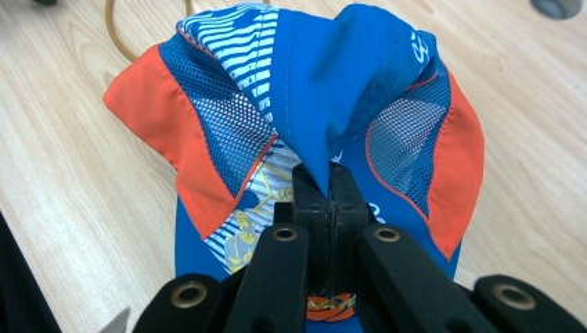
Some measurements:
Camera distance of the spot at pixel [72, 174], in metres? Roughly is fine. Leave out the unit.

0.25

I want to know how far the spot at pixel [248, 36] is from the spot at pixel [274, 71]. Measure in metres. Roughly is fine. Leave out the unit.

0.02

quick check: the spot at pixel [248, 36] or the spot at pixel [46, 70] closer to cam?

spot at pixel [248, 36]

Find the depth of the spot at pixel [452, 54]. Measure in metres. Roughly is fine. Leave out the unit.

0.27

